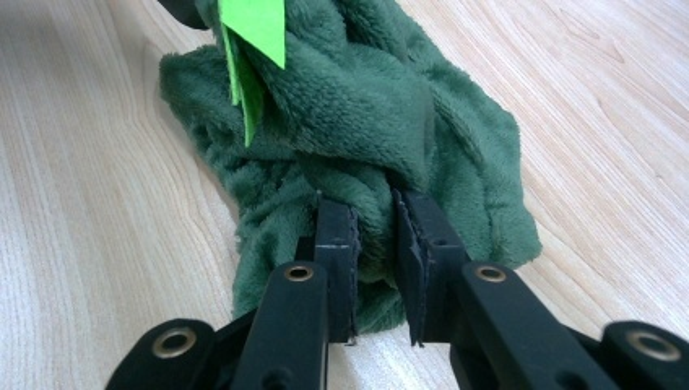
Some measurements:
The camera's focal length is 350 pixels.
Input: I want the one farther from the camera, pixel (47, 369) or the cloth near (366, 122).
Output: Pixel (47, 369)
Input: I want the one farther from the camera, the bright green tag near (252, 31) or pixel (667, 34).
Output: Pixel (667, 34)
Input: I want the one farther from the camera, pixel (355, 252) or pixel (590, 127).
Output: Pixel (590, 127)
Input: I want the one farther from the camera, pixel (242, 59) or pixel (189, 93).
Output: Pixel (189, 93)
Input: Checking: how far is pixel (533, 359) from my camera right now in centimeters?
Output: 4.9 cm
Input: What's the spatial distance between the bright green tag near (252, 31) and the cloth near (366, 122) in centimeters?
Output: 3.4 cm
